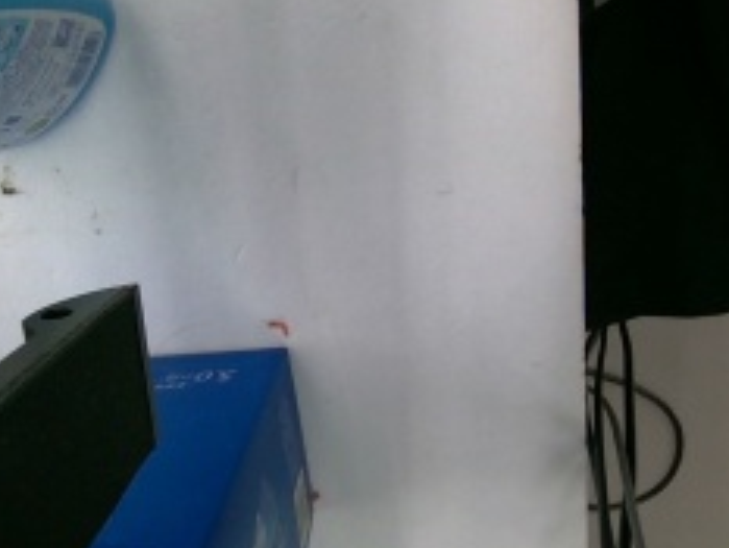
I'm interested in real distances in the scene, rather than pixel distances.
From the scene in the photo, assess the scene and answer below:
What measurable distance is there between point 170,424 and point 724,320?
0.944 m

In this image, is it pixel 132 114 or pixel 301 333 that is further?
pixel 301 333

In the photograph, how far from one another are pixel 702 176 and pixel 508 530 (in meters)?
0.228

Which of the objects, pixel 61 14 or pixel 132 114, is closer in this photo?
pixel 61 14

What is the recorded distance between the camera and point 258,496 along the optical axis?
0.252 meters

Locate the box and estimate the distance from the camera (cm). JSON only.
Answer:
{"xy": [220, 496], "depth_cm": 22.1}

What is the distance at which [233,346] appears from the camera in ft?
1.095

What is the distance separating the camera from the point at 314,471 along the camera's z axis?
1.154 ft

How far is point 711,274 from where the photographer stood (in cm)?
39.5

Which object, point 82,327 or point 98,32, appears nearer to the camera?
point 82,327

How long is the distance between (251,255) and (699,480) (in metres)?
1.001

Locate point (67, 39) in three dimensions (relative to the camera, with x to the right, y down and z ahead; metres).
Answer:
(-0.109, -0.086, 0.261)

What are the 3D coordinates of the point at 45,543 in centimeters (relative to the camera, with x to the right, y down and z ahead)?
(-3.4, 2.9, 7.5)

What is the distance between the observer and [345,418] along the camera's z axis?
0.341m

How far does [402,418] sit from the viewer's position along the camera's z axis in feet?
1.113

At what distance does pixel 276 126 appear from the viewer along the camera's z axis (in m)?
0.302

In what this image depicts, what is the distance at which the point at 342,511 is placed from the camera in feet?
1.174
